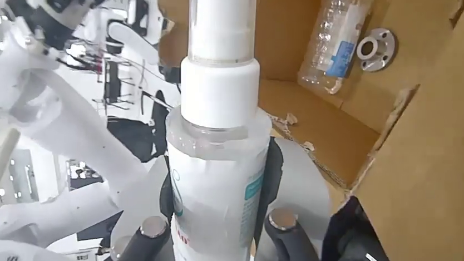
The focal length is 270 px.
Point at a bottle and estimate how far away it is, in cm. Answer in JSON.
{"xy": [216, 132], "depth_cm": 9.4}
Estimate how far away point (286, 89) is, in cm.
43.7
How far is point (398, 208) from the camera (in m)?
0.17
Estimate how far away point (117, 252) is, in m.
0.08
